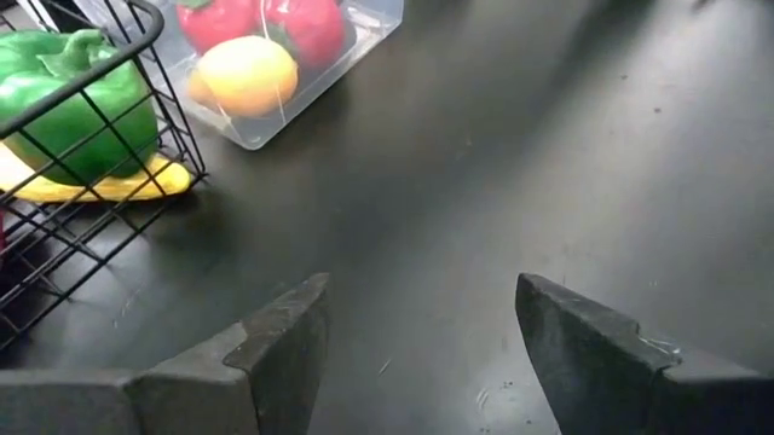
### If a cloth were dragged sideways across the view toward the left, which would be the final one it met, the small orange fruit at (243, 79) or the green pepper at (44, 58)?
the green pepper

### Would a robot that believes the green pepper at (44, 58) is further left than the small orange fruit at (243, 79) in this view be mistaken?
no

